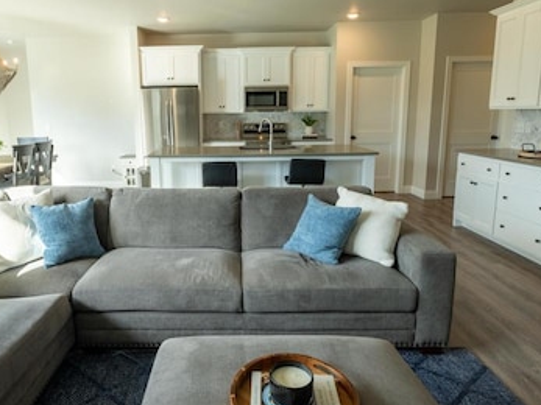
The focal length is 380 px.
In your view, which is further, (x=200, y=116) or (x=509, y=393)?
(x=200, y=116)

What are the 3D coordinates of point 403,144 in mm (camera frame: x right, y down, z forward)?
(1994, -939, 6172)

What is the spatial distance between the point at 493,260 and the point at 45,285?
3.60m

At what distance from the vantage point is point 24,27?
5244mm

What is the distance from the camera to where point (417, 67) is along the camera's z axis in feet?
19.6

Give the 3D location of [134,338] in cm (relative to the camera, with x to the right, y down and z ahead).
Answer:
(-75, 73, 203)

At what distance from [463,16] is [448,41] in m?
0.38

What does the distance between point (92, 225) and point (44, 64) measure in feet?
17.4

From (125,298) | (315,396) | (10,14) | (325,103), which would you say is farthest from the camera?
(325,103)

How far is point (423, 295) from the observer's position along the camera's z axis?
2146 mm

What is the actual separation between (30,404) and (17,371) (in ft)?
0.97

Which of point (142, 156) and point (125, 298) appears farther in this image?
point (142, 156)

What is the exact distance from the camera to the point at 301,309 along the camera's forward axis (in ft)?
6.76

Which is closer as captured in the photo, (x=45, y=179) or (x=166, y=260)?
(x=166, y=260)

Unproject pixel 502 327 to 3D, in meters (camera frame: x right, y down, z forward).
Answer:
(1.40, 0.76, 2.60)

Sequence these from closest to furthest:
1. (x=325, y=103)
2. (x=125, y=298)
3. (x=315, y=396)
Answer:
(x=315, y=396) → (x=125, y=298) → (x=325, y=103)

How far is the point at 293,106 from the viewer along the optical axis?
6.18 meters

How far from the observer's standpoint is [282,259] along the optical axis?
2.30m

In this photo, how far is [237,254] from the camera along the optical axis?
247 cm

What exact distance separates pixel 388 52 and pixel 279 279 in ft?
16.4

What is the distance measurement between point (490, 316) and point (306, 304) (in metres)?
1.41

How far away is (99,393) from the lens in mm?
1780

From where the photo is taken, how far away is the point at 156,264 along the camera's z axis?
7.09ft
